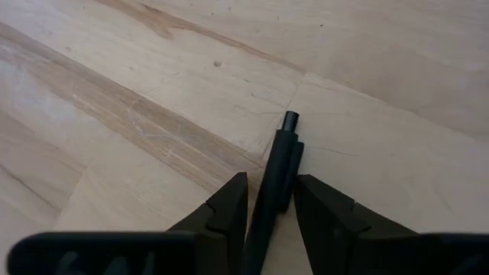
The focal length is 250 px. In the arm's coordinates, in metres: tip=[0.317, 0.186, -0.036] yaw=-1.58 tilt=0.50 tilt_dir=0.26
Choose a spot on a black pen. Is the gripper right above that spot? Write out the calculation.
Black pen: pixel (276, 169)
Where the gripper would land: (270, 181)
Gap right in the picture ≈ 0.004 m
Gap up in the picture ≈ 0.004 m
Picture right, in the arm's axes = (cos(yaw), sin(yaw)) = (cos(-1.58), sin(-1.58)) = (-0.009, -1.000)
Picture up, in the arm's axes = (-sin(yaw), cos(yaw)) = (1.000, -0.009)
Move = gap right * picture right + gap up * picture up = 0.004 * (-0.009, -1.000) + 0.004 * (1.000, -0.009) = (0.004, -0.004) m
Target = tip + move = (0.317, 0.186) + (0.004, -0.004) = (0.321, 0.182) m
Distance to move = sqrt(0.004^2 + (-0.004)^2) = 0.006 m
Lined up (within 0.02 m)? 0.006 < 0.02, so yes
